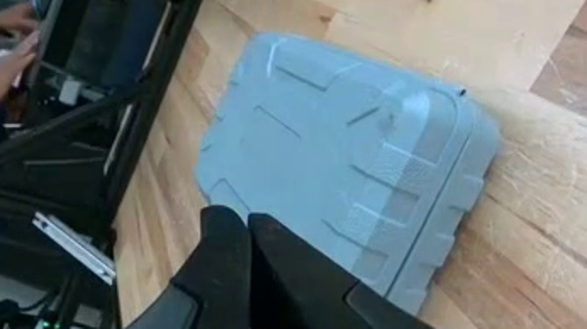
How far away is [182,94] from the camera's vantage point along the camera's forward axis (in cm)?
64.0

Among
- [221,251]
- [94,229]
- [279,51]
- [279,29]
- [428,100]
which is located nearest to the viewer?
[221,251]

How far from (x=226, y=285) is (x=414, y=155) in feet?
0.505

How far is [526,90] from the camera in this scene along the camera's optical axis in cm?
23.8

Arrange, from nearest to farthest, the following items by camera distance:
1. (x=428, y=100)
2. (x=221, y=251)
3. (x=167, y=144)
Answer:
(x=221, y=251), (x=428, y=100), (x=167, y=144)

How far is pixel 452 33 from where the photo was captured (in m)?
0.284

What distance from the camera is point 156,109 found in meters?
0.716

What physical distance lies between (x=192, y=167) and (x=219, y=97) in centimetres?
7.4

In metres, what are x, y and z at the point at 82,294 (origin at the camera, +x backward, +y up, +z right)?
(-0.817, -0.201, -0.325)

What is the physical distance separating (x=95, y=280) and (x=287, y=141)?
622 mm

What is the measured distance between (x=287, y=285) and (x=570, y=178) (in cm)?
16.8

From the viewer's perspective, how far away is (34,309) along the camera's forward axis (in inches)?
32.92

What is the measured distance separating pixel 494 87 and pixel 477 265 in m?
0.077

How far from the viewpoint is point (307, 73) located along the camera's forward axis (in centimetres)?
28.4

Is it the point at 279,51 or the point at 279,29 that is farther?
the point at 279,29

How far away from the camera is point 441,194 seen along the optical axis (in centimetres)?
22.9

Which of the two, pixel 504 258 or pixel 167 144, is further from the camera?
pixel 167 144

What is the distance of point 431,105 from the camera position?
21.5 cm

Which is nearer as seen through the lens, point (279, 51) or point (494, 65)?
point (494, 65)

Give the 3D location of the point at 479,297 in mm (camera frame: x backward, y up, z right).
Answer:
(-230, -51, 70)

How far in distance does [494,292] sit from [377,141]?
7.2cm

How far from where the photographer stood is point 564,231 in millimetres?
209

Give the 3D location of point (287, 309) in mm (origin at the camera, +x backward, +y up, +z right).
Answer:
(-74, -19, -1)
